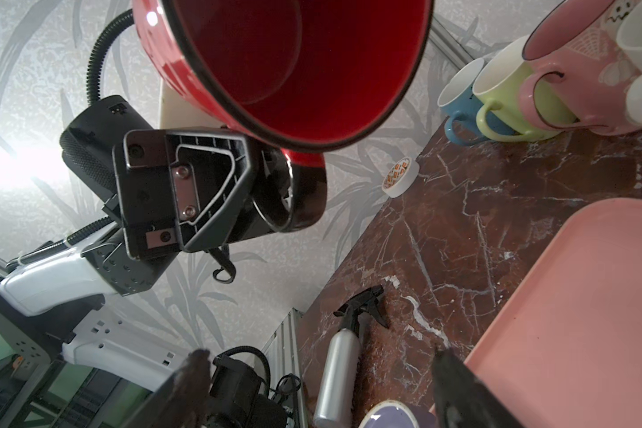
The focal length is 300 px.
Query: Determine whether the pink tray at (613, 353) is positioned to the right of the gripper in the frame. (Y/N)
Result: Y
Query: What lateral offset do the fingertips have to make up to be aligned with the spray bottle at (332, 416)? Measure in cm.
Result: right: 2.2 cm
Query: Guess how far the spray bottle at (332, 416) is from the lens. Measure in cm.
Result: 35.8 cm
